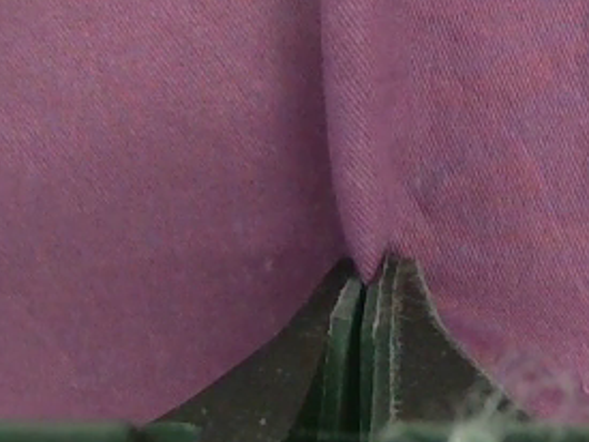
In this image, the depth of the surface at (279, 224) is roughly 14.1 cm.
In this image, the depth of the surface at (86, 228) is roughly 14.1 cm.
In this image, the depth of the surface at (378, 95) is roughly 13.1 cm.
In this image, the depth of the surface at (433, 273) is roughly 13.9 cm.
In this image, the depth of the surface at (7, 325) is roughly 14.4 cm.
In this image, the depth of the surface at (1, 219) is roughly 14.1 cm.
